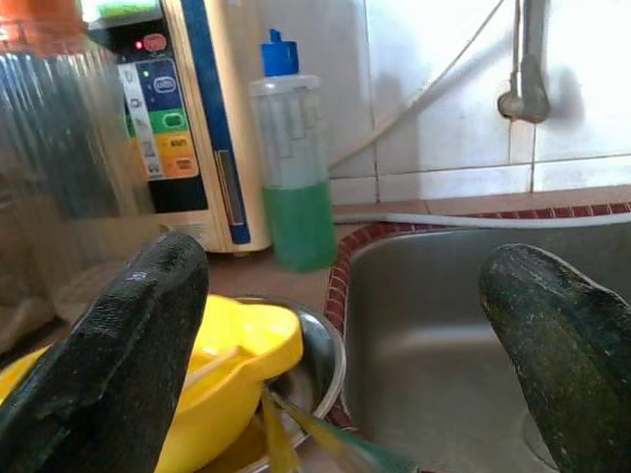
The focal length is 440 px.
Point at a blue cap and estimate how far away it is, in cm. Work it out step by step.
Position in the image: (280, 58)
Edge pixels: (276, 31), (282, 74)
Size in pixels = √((282 − 276)² + (74 − 31)²) = 43 px
Actual size ≈ 3.4 cm
Depth = focal length × actual size / size in pixels = 440 × 3.4 / 43 = 34.8 cm
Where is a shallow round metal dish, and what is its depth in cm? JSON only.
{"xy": [323, 370], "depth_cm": 23.8}
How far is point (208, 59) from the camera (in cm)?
34.1
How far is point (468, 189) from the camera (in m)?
0.533
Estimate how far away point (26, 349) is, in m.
0.317
